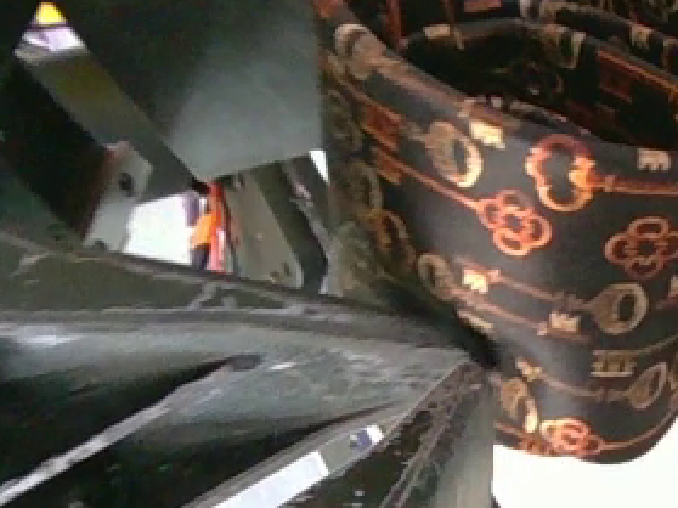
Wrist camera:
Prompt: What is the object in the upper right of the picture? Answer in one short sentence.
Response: It is a dark, open-topped item that looks like fabric, with a printed pattern.

Prompt: which is deeper the surface at (x=533, y=487) or the surface at (x=530, y=6)
Response: the surface at (x=533, y=487)

Prompt: How far into the scene is the surface at (x=317, y=183), counting from the camera in inches?
Response: 14.3in

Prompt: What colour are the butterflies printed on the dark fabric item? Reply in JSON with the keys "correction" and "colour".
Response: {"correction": "The printed shapes are keys, not butterflies.", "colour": "orange and tan"}

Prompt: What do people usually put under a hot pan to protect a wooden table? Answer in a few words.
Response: A trivet or heatproof mat.

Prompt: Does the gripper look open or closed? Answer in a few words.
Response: Hard to tell from this view.

Prompt: Estimate the camera's range to the surface at (x=307, y=127). [inches]
Response: 9.3in

Prompt: Camera-wise, the surface at (x=360, y=300) or the point at (x=547, y=227), which is closer?
Response: the point at (x=547, y=227)

